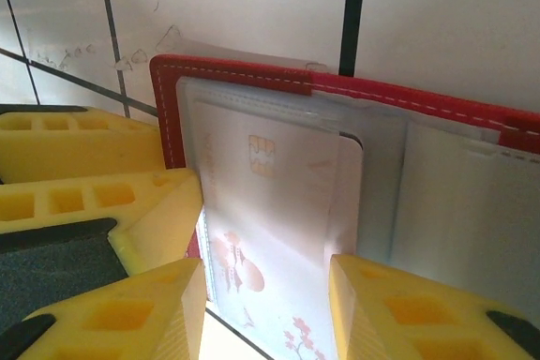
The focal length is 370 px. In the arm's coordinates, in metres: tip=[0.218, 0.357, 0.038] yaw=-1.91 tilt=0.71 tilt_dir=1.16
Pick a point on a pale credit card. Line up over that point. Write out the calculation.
Pale credit card: at (268, 182)
Where the gripper would land: (298, 247)
Gap right in the image: about -0.010 m
Gap up in the image: about 0.017 m
Image right, in the arm's axes = (cos(yaw), sin(yaw)) = (cos(-1.91), sin(-1.91)) = (-0.333, -0.943)
Image up, in the arm's axes = (-sin(yaw), cos(yaw)) = (0.943, -0.333)
Move = gap right * image right + gap up * image up = -0.010 * (-0.333, -0.943) + 0.017 * (0.943, -0.333) = (0.019, 0.004) m
Goal = tip + move = (0.218, 0.357) + (0.019, 0.004) = (0.237, 0.361) m
Length of the move = sqrt(0.019^2 + 0.004^2) = 0.019 m
Lined up before the move (within 0.02 m)? 0.019 < 0.02, so yes
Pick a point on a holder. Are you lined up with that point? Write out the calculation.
Holder: at (240, 74)
Where the gripper would land: (298, 247)
Gap right in the image: about -0.024 m
Gap up in the image: about 0.044 m
Image right, in the arm's axes = (cos(yaw), sin(yaw)) = (cos(-1.91), sin(-1.91)) = (-0.333, -0.943)
Image up, in the arm's axes = (-sin(yaw), cos(yaw)) = (0.943, -0.333)
Move = gap right * image right + gap up * image up = -0.024 * (-0.333, -0.943) + 0.044 * (0.943, -0.333) = (0.049, 0.008) m
Goal = tip + move = (0.218, 0.357) + (0.049, 0.008) = (0.267, 0.365) m
Length of the move = sqrt(0.049^2 + 0.008^2) = 0.050 m
Lined up (within 0.02 m)? 0.050 >= 0.02, so no
